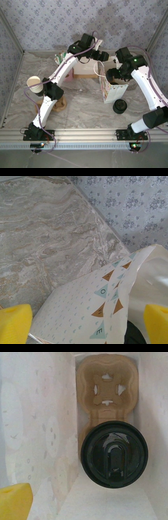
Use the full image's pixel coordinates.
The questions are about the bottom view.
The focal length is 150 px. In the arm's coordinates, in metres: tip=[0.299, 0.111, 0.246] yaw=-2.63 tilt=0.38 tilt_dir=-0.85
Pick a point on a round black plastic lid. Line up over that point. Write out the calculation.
Round black plastic lid: at (114, 454)
Going straight down, the gripper lands at: (109, 453)
Offset right in the picture ≈ 0.007 m
Offset up in the picture ≈ 0.000 m
Picture right, in the arm's axes = (cos(yaw), sin(yaw)) = (cos(-2.63), sin(-2.63)) = (-0.872, -0.490)
Picture up, in the arm's axes = (-sin(yaw), cos(yaw)) = (0.490, -0.872)
Move = offset right × picture right + offset up × picture up = 0.007 × (-0.872, -0.490) + 0.000 × (0.490, -0.872) = (-0.006, -0.003) m
Target = tip + move = (0.299, 0.111) + (-0.006, -0.003) = (0.293, 0.108) m
Length of the move = √((-0.006)² + (-0.003)²) = 0.007 m
Lined up before the move (within 0.02 m)? 0.007 < 0.02, so yes
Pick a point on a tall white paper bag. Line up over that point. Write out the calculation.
Tall white paper bag: at (34, 434)
Going straight down, the gripper lands at: (109, 453)
Offset right in the picture ≈ -0.064 m
Offset up in the picture ≈ 0.030 m
Picture right, in the arm's axes = (cos(yaw), sin(yaw)) = (cos(-2.63), sin(-2.63)) = (-0.872, -0.490)
Picture up, in the arm's axes = (-sin(yaw), cos(yaw)) = (0.490, -0.872)
Move = offset right × picture right + offset up × picture up = -0.064 × (-0.872, -0.490) + 0.030 × (0.490, -0.872) = (0.071, 0.005) m
Target = tip + move = (0.299, 0.111) + (0.071, 0.005) = (0.370, 0.116) m
Length of the move = √(0.071² + 0.005²) = 0.071 m
Lined up before the move (within 0.02 m)? 0.071 ≥ 0.02, so no
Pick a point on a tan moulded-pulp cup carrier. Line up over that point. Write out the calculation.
Tan moulded-pulp cup carrier: at (107, 387)
Going straight down, the gripper lands at: (109, 453)
Offset right in the picture ≈ -0.006 m
Offset up in the picture ≈ 0.108 m
Picture right, in the arm's axes = (cos(yaw), sin(yaw)) = (cos(-2.63), sin(-2.63)) = (-0.872, -0.490)
Picture up, in the arm's axes = (-sin(yaw), cos(yaw)) = (0.490, -0.872)
Move = offset right × picture right + offset up × picture up = -0.006 × (-0.872, -0.490) + 0.108 × (0.490, -0.872) = (0.058, -0.091) m
Target = tip + move = (0.299, 0.111) + (0.058, -0.091) = (0.357, 0.020) m
Length of the move = √(0.058² + (-0.091)²) = 0.108 m
Lined up before the move (within 0.02 m)? 0.108 ≥ 0.02, so no
